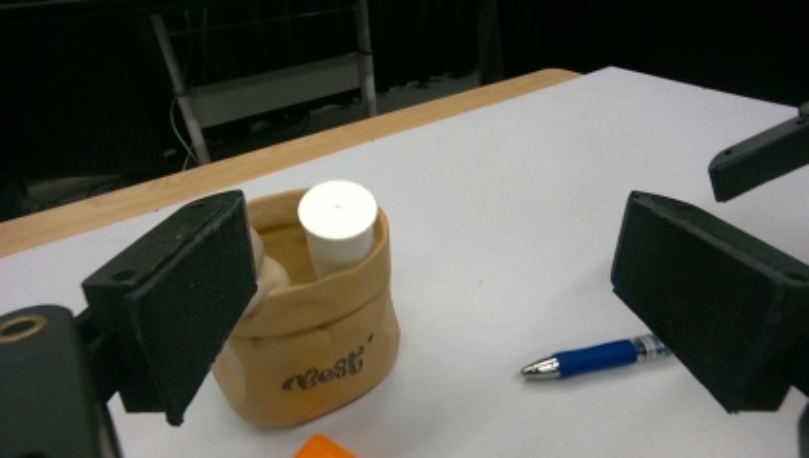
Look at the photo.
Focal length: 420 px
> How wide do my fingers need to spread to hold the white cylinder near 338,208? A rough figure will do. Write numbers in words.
One inch.
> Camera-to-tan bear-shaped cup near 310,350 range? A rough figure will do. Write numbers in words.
Six inches.
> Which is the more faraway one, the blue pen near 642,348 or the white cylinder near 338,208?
The blue pen.
